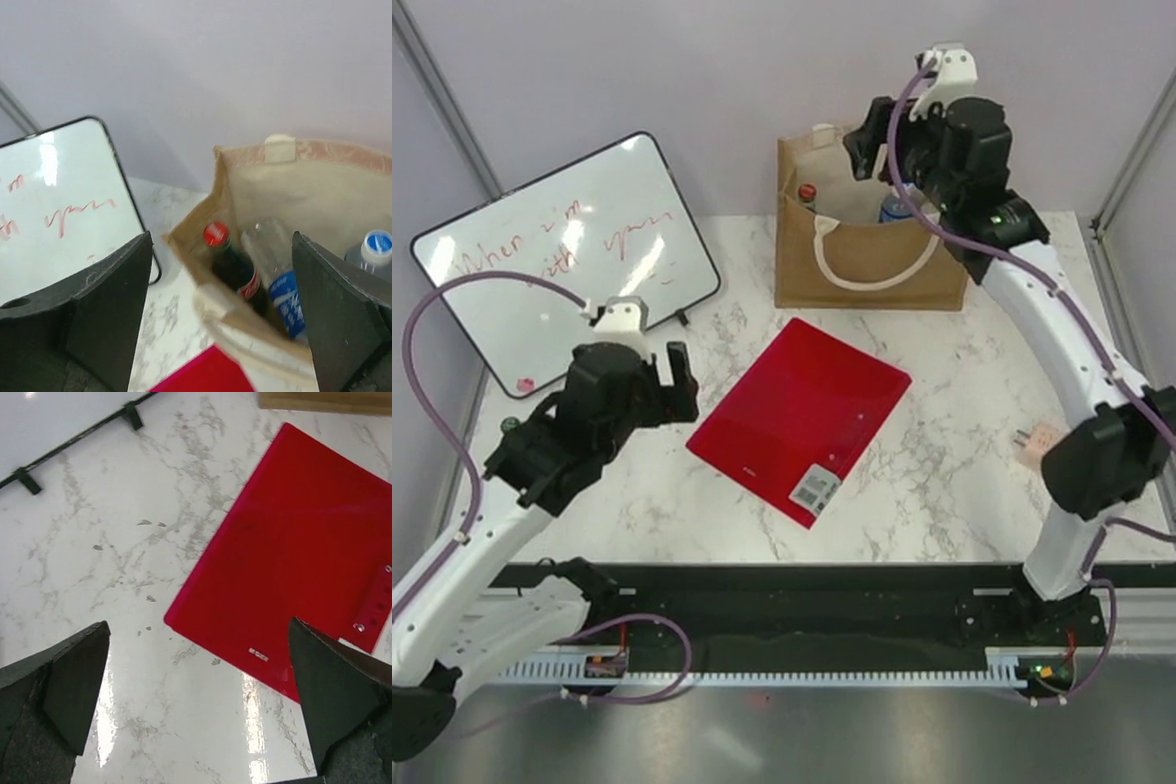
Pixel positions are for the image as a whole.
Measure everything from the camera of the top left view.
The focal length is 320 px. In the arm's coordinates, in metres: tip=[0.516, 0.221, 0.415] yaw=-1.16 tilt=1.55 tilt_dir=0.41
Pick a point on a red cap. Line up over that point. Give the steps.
Red cap: pixel (215, 233)
Going straight down, the gripper lands at: (261, 340)
Gap right in the picture ≈ -0.038 m
Gap up in the picture ≈ 0.101 m
Picture right, in the arm's axes = (cos(yaw), sin(yaw)) = (cos(-1.16), sin(-1.16)) = (0.399, -0.917)
Picture up, in the arm's axes = (-sin(yaw), cos(yaw)) = (0.917, 0.399)
Move = gap right * picture right + gap up * picture up = -0.038 * (0.399, -0.917) + 0.101 * (0.917, 0.399) = (0.077, 0.075) m
New position = tip + move = (0.516, 0.221) + (0.077, 0.075) = (0.593, 0.296) m
Length of the move = sqrt(0.077^2 + 0.075^2) = 0.107 m
Lined up before moving (within 0.02 m)? 0.107 >= 0.02, so no
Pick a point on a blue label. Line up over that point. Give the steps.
Blue label: pixel (280, 282)
Going straight down, the gripper lands at: (261, 340)
Gap right in the picture ≈ 0.020 m
Gap up in the picture ≈ 0.095 m
Picture right, in the arm's axes = (cos(yaw), sin(yaw)) = (cos(-1.16), sin(-1.16)) = (0.399, -0.917)
Picture up, in the arm's axes = (-sin(yaw), cos(yaw)) = (0.917, 0.399)
Move = gap right * picture right + gap up * picture up = 0.020 * (0.399, -0.917) + 0.095 * (0.917, 0.399) = (0.095, 0.020) m
New position = tip + move = (0.516, 0.221) + (0.095, 0.020) = (0.611, 0.241) m
Length of the move = sqrt(0.095^2 + 0.020^2) = 0.097 m
Lined up before moving (within 0.02 m)? 0.097 >= 0.02, so no
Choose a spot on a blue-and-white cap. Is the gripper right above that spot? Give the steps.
Blue-and-white cap: pixel (379, 245)
Going straight down, the gripper lands at: (261, 340)
Gap right in the picture ≈ 0.126 m
Gap up in the picture ≈ 0.089 m
Picture right, in the arm's axes = (cos(yaw), sin(yaw)) = (cos(-1.16), sin(-1.16)) = (0.399, -0.917)
Picture up, in the arm's axes = (-sin(yaw), cos(yaw)) = (0.917, 0.399)
Move = gap right * picture right + gap up * picture up = 0.126 * (0.399, -0.917) + 0.089 * (0.917, 0.399) = (0.132, -0.080) m
New position = tip + move = (0.516, 0.221) + (0.132, -0.080) = (0.648, 0.141) m
Length of the move = sqrt(0.132^2 + (-0.080)^2) = 0.154 m
Lined up (within 0.02 m)? 0.154 >= 0.02, so no
